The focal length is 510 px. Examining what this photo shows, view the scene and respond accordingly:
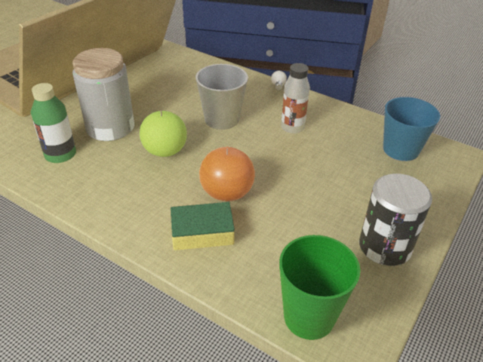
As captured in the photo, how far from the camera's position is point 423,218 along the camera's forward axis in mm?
640

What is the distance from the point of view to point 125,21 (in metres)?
0.95

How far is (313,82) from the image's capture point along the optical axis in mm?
1855

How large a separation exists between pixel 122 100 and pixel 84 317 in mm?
733

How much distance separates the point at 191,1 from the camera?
172.5 centimetres

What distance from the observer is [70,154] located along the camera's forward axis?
0.84 meters

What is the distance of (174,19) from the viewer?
268.6cm

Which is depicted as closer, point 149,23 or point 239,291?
point 239,291

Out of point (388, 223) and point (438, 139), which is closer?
point (388, 223)

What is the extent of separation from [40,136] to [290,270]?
46.3 centimetres

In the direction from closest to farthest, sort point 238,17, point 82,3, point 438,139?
point 82,3 < point 438,139 < point 238,17

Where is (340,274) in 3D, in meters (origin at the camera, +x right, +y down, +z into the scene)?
(0.118, 0.111, 0.604)

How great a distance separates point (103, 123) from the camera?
0.85 meters

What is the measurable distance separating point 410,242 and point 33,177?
579mm

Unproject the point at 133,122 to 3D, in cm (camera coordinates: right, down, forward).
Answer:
(-19.3, -10.5, 91.2)

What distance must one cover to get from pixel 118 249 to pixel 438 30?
8.039 ft

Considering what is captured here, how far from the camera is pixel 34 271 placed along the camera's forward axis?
1.45 metres

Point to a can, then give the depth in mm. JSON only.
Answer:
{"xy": [394, 219], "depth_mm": 634}
